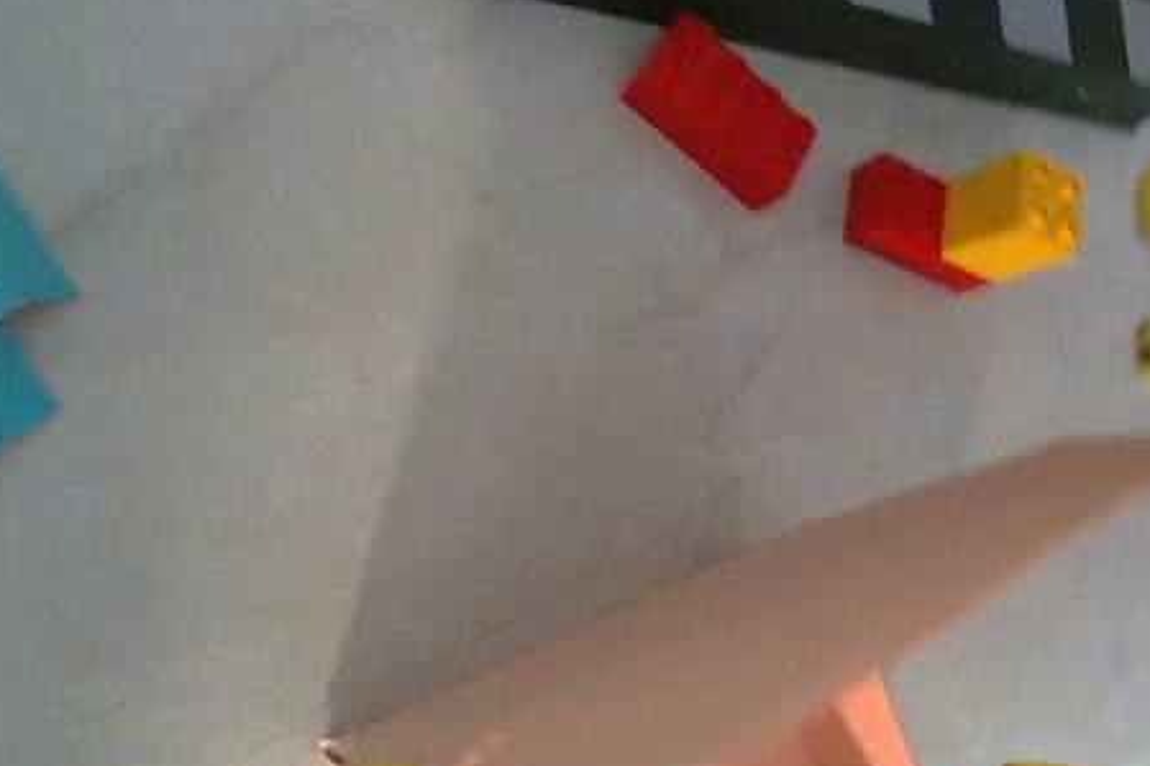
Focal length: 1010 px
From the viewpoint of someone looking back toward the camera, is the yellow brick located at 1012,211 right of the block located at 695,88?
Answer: No.
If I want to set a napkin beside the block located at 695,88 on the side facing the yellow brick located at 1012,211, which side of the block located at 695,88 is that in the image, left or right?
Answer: Right.
